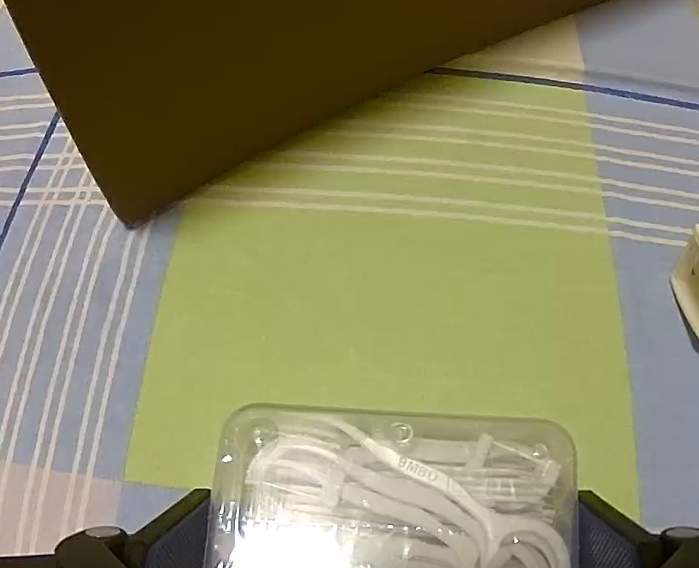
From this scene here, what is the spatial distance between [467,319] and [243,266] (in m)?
0.07

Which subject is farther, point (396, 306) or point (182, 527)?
point (396, 306)

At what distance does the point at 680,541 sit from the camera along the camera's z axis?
0.09 meters

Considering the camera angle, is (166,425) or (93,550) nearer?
(93,550)

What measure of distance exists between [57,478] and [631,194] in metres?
0.21

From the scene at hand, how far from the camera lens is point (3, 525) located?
0.538ft

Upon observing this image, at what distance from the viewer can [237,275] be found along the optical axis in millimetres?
204

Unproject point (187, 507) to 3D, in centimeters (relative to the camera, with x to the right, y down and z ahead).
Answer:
(-3.5, 4.6, 12.7)

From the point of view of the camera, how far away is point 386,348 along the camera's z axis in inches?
7.45

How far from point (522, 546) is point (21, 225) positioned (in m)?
0.20

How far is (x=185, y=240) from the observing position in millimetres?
212

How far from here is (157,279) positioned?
0.20 m

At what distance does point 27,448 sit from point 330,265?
0.369 feet

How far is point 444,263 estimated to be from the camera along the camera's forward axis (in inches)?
8.04

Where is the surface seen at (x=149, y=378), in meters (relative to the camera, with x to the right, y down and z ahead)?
(-0.061, 0.028, 0.187)

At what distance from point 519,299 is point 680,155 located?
101mm

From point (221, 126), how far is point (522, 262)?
0.11m

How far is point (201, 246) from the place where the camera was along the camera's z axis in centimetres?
21.0

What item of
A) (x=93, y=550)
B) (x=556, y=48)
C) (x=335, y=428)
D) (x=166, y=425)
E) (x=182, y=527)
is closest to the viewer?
(x=93, y=550)

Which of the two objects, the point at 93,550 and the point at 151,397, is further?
the point at 151,397

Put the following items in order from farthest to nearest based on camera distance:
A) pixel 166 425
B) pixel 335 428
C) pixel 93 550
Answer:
pixel 166 425 → pixel 335 428 → pixel 93 550

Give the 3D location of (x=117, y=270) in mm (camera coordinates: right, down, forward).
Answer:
(-78, -6, 207)

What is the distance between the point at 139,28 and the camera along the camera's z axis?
155 millimetres
